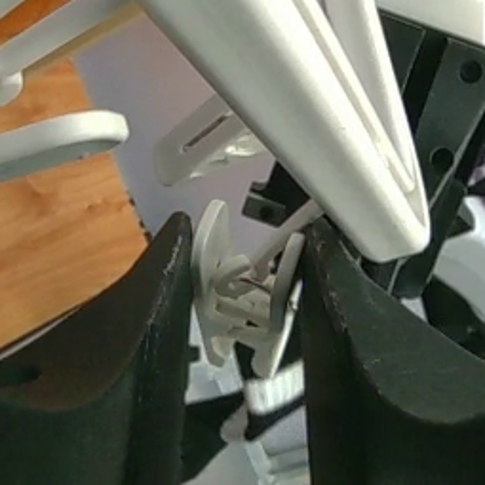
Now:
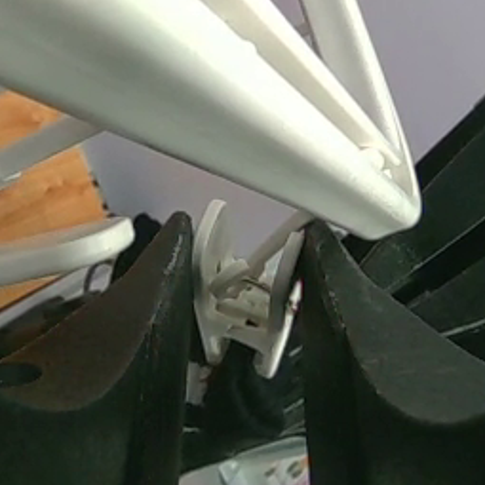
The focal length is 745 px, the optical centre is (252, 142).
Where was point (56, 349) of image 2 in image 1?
on the gripper
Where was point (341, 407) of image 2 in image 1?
on the gripper
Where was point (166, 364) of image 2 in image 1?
on the gripper
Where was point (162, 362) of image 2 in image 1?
on the gripper
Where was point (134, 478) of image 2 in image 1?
on the gripper
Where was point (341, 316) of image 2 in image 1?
on the gripper
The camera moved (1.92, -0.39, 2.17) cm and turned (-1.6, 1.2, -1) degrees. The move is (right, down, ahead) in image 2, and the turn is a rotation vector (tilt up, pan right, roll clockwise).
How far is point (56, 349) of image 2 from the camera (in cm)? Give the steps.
In image 1: it moves with the camera, so can't triangulate
Estimated depth ≈ 8.3 cm
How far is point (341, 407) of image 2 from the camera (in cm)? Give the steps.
In image 1: it moves with the camera, so can't triangulate
Estimated depth ≈ 8.4 cm
